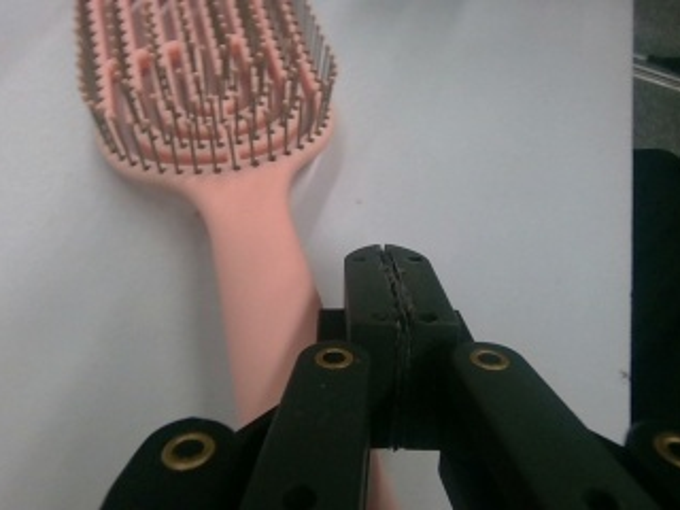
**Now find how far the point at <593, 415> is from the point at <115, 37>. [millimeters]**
172 mm.

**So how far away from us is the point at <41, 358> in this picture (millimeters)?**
115 mm.

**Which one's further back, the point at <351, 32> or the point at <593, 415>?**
The point at <351, 32>.

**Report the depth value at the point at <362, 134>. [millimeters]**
158 mm.

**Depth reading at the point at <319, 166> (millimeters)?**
150 mm.

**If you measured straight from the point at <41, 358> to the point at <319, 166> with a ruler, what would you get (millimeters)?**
94 mm.

